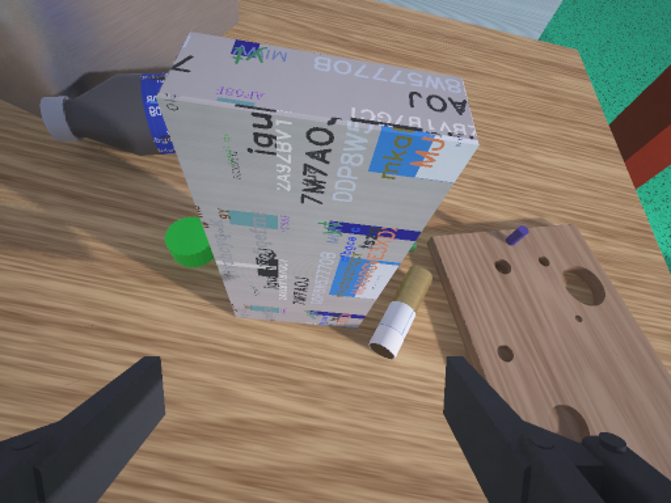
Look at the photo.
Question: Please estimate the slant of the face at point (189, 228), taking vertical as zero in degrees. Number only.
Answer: 90

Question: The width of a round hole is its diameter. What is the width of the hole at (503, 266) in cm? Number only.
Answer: 1.3

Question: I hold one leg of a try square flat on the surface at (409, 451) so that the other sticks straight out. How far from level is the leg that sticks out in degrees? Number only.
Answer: 90

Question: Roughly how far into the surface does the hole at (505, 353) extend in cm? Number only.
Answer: 0.6

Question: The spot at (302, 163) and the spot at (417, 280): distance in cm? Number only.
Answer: 15.4

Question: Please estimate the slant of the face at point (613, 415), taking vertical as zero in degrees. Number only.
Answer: 90

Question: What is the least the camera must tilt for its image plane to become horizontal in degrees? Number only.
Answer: 31

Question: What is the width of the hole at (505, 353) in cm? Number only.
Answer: 1.1

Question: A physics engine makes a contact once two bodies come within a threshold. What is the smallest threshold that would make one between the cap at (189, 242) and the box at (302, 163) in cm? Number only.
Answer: 2.7

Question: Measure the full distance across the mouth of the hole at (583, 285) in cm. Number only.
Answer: 3.4

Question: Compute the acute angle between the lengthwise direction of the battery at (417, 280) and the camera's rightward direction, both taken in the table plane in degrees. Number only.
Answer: 59

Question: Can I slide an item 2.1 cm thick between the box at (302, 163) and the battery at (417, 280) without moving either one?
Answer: No

